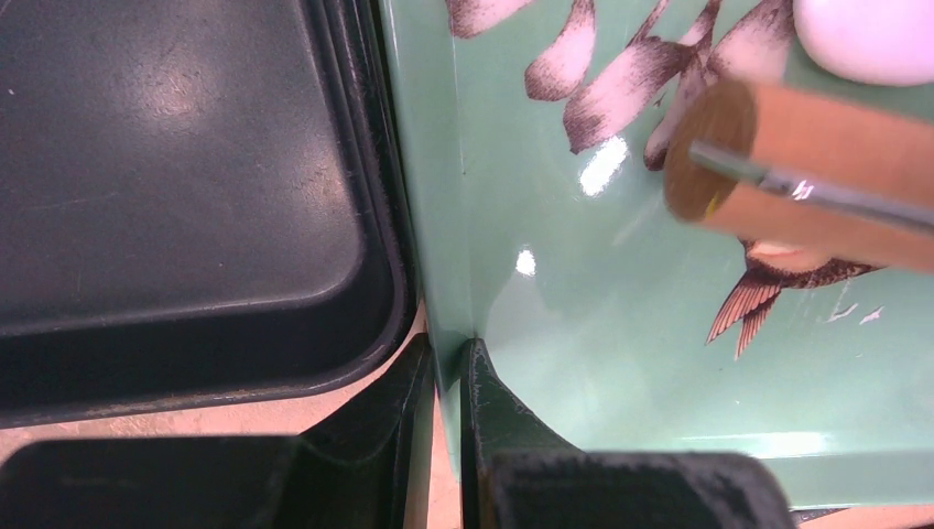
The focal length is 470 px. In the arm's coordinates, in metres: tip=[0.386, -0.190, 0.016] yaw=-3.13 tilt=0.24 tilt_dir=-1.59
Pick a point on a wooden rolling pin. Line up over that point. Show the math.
Wooden rolling pin: at (864, 149)
Spot straight below the gripper: (449, 344)
Error right in the picture ≈ 0.083 m
Error up in the picture ≈ 0.073 m
Picture right, in the arm's axes = (cos(yaw), sin(yaw)) = (cos(-3.13), sin(-3.13)) = (-1.000, -0.012)
Picture up, in the arm's axes = (-sin(yaw), cos(yaw)) = (0.012, -1.000)
Move = error right · picture right + error up · picture up = 0.083 · (-1.000, -0.012) + 0.073 · (0.012, -1.000) = (-0.082, -0.074) m
Goal = tip + move = (0.386, -0.190) + (-0.082, -0.074) = (0.304, -0.264) m
Length of the move = √((-0.082)² + (-0.074)²) = 0.110 m
Lined up already (within 0.02 m)? 0.110 ≥ 0.02, so no
